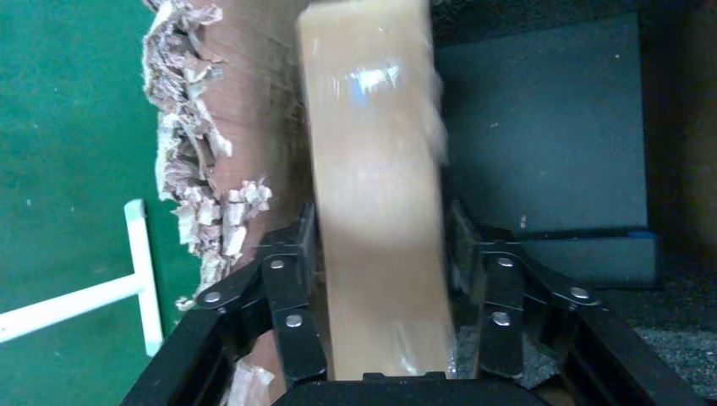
in the picture how much farther away the spot at 28,176 is than the spot at 643,133
I need it in centimeters. Roughly is fine. 15
How far is the spot at 550,144 from where the picture was taken (centimeters)? Roughly is fine. 30
Would the spot at 612,76 be farther from the viewpoint than the spot at 104,260? no
Quick one: depth of the spot at 569,63 (centimeters)? Roughly is fine. 28
Tell me the distance from the camera to the spot at 566,128. I need it in centimeters. Roughly is fine. 29
What's the spatial distance between the spot at 569,63 and the spot at 566,128 (centimeters)? Roughly is fine. 5
Estimate the distance that separates the spot at 612,76 and the spot at 550,144. I need it in centimeters. Roughly is fine. 6
I'd like to know the distance between the spot at 28,176 and the spot at 104,260. I need it in centimeters. Roughly is fine. 13
